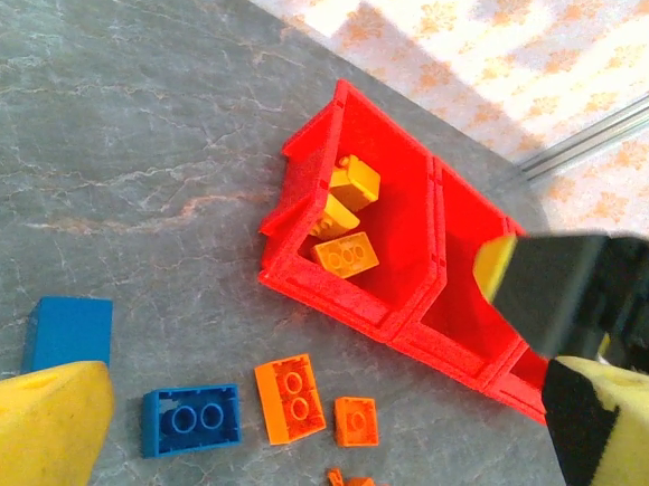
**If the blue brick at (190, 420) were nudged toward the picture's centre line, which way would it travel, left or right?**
right

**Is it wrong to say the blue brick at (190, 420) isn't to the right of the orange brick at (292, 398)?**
no

